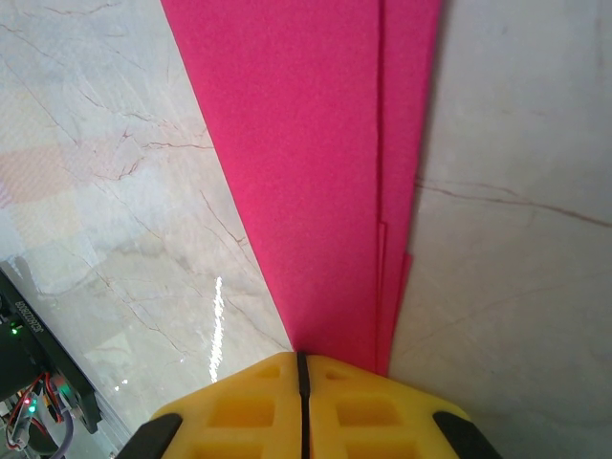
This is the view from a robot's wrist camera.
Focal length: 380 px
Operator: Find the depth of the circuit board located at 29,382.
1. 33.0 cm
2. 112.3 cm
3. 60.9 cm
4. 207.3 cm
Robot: 1. 33.0 cm
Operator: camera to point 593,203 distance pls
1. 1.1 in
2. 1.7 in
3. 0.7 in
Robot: 2. 1.7 in
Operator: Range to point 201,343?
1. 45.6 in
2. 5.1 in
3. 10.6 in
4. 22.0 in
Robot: 2. 5.1 in
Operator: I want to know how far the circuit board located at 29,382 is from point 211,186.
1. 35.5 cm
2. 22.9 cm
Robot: 1. 35.5 cm
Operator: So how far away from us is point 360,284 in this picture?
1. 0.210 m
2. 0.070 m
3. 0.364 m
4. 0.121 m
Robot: 2. 0.070 m
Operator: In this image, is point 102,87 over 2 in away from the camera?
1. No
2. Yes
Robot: 2. Yes
